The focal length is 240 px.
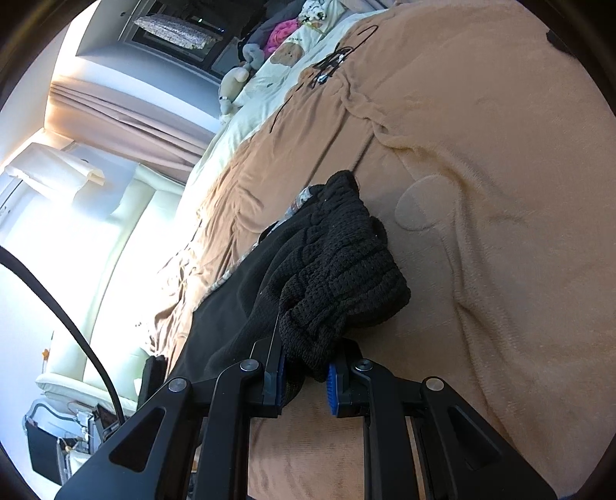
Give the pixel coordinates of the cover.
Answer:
(500, 192)

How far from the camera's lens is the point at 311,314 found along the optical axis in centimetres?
9.5

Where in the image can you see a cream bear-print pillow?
(284, 57)

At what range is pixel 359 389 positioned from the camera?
0.233ft

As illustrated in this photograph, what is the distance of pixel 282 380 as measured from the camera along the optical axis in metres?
0.076

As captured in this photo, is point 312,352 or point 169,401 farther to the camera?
point 312,352

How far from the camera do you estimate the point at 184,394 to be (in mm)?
60

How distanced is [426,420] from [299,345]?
5.4 centimetres

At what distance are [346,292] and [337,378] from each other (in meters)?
0.034

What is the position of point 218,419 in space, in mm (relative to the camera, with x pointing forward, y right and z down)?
(52, -23, 42)

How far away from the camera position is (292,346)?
3.57 inches

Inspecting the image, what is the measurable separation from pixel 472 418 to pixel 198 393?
0.279 ft

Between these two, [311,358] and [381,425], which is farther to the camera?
[311,358]

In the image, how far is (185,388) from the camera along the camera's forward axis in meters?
0.063

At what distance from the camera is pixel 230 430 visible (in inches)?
1.93

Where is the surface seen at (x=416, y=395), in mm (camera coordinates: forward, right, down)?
(64, 34, 43)

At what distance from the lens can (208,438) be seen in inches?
1.81

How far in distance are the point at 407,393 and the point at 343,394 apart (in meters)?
0.021

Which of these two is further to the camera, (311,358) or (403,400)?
(311,358)
